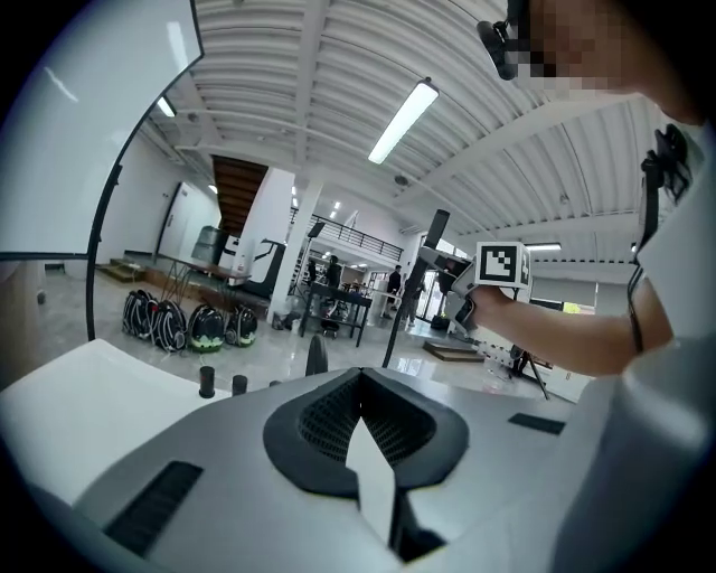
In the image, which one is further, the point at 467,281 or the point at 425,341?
the point at 425,341

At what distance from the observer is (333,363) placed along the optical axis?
204.3cm

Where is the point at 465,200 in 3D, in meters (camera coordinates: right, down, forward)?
(1.861, -1.503, 2.531)

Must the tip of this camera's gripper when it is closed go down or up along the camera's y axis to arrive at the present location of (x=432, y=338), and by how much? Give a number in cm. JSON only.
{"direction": "down", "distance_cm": 128.2}

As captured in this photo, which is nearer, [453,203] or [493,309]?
[493,309]

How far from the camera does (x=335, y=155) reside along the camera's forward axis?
7.766 feet

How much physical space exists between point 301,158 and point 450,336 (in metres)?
5.917

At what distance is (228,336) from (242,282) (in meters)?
1.715

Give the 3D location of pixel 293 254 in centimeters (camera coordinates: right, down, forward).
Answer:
(-113.2, -52.2, 270.9)

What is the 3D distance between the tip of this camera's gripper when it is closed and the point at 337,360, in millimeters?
2265

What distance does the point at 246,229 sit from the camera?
8.462ft

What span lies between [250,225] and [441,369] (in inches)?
170.44

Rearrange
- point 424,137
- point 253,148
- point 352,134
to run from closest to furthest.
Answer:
1. point 424,137
2. point 352,134
3. point 253,148

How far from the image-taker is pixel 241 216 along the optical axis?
372.4 centimetres

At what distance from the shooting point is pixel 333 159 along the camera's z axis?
2.493 m

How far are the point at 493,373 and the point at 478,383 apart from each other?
39.44 inches

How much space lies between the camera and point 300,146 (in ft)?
6.867

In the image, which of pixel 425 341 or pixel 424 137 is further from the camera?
pixel 425 341

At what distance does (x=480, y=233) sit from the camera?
3.284 meters

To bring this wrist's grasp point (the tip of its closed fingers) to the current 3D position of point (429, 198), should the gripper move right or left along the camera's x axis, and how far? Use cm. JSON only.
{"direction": "right", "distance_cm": 128.8}

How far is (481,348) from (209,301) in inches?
247.87

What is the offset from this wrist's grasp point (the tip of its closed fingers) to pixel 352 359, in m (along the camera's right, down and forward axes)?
(-0.122, 1.019, 2.200)

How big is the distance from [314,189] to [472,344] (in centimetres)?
565.9

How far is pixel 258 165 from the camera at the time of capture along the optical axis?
2.661 metres

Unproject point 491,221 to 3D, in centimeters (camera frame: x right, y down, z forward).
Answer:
(260.4, -128.7, 275.4)

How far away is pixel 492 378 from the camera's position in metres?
2.675

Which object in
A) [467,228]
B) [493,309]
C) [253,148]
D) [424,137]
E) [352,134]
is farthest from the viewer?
[467,228]
